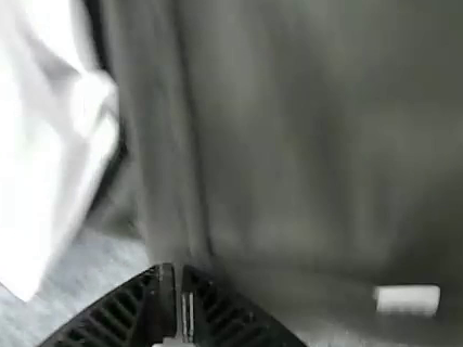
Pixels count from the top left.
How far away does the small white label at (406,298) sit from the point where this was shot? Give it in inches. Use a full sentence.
In camera coordinates, the small white label at (406,298) has a depth of 5.5 in.
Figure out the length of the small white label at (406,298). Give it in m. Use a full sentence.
End to end, the small white label at (406,298) spans about 0.017 m.
